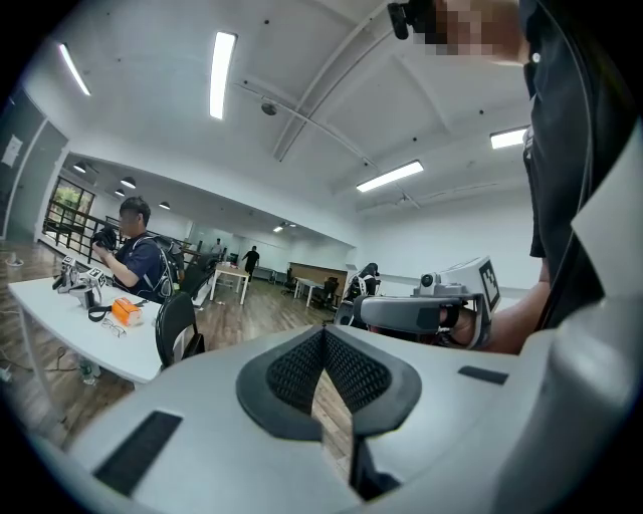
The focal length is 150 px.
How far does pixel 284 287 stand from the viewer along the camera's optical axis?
6.721 m

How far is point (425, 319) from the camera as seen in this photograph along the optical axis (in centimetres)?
11.4

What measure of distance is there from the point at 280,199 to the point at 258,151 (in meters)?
1.228

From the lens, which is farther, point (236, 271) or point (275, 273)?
point (275, 273)

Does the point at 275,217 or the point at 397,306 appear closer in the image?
the point at 397,306

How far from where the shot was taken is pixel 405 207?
10.660 ft

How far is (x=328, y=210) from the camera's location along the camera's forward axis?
379.0 centimetres

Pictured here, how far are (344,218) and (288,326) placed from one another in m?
3.012

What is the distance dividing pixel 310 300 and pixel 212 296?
336.4cm

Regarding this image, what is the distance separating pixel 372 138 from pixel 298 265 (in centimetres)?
582.0

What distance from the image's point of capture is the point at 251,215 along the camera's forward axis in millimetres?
6160

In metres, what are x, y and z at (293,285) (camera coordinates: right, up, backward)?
(-1.154, -1.417, -6.204)

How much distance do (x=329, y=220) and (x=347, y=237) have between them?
713 mm

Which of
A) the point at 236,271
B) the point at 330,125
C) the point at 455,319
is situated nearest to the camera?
the point at 455,319

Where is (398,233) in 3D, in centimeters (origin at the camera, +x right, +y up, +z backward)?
(181.5, 44.0, -332.3)

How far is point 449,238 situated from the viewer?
7.628 ft

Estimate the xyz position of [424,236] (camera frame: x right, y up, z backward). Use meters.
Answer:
(2.132, 0.323, -2.766)

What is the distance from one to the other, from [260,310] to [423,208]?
435.7 centimetres

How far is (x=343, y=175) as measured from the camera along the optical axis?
10.657 feet

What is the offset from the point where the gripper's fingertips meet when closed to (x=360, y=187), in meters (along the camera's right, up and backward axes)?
(0.695, 1.231, -2.460)

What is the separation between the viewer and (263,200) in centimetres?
294.4

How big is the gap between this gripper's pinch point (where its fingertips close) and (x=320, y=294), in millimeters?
4976

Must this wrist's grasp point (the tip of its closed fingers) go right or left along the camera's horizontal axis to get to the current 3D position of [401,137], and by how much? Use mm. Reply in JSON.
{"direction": "right", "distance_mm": 1256}

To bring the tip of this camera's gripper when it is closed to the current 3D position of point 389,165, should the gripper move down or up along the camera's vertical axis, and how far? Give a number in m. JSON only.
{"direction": "up", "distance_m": 1.667}

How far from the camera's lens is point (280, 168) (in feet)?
10.277

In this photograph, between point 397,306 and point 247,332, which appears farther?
point 247,332

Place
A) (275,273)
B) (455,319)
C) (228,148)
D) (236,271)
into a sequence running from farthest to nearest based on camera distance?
(275,273), (236,271), (228,148), (455,319)
